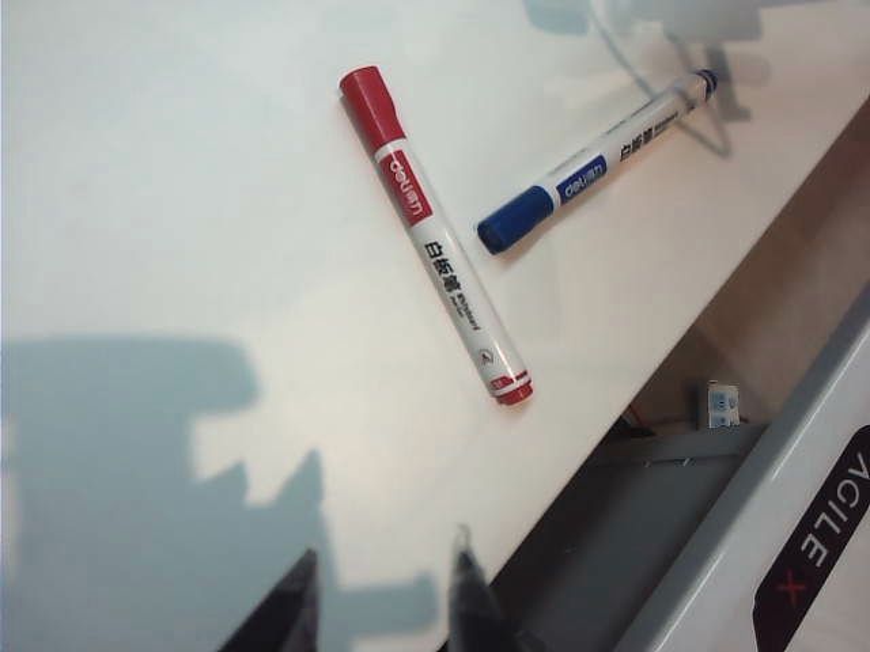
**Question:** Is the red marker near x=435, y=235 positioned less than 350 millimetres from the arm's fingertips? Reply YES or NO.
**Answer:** YES

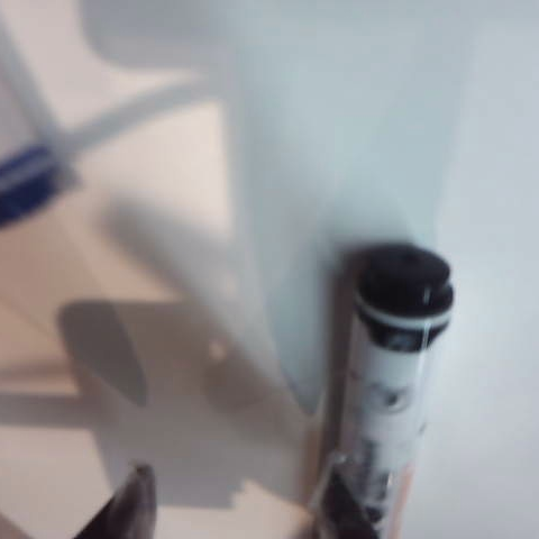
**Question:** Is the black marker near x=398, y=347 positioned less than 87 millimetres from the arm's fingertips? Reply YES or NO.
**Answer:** YES

